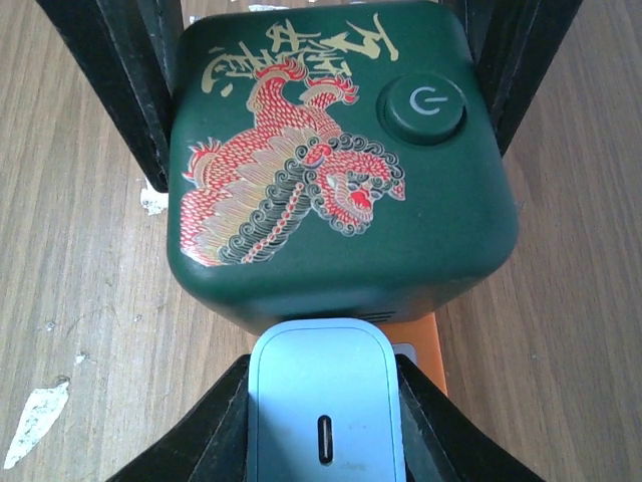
### quick q: point (556, 318) farther from cam than point (58, 81)? Reply YES or NO.
NO

### Okay, point (548, 337) versus point (474, 20): which one's closer to the camera?
point (474, 20)

### Between point (58, 81) and point (187, 399), what's the distance? No need to be exact.
6 inches

### What's the camera's distance to point (64, 266)? No need to be exact.
6 inches

